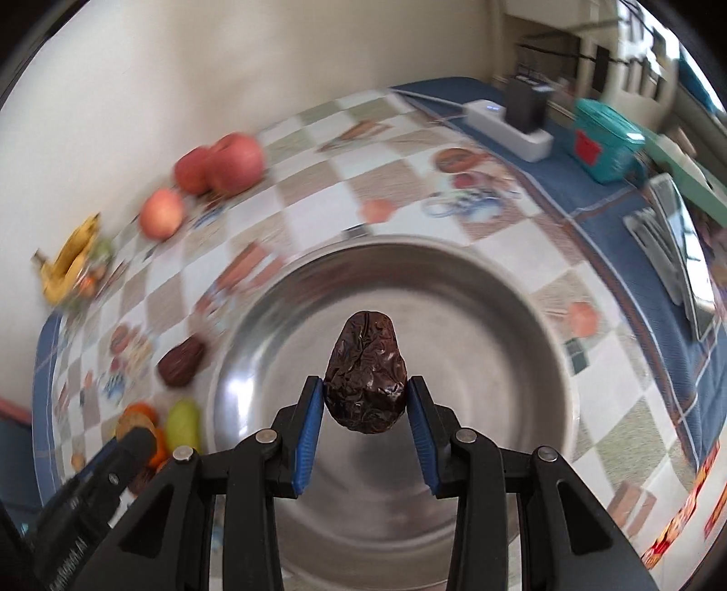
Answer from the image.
Input: If your gaze crosses the photo side to side and lands on the dark wrinkled date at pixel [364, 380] earlier than the green fruit at pixel [182, 419], which edge is it heading toward, right or left?
A. left B. right
Output: A
Input: Listing them left to right as the camera sees them, which should I name first, the dark wrinkled date or the green fruit at pixel [182, 419]?
A. the green fruit B. the dark wrinkled date
Output: A
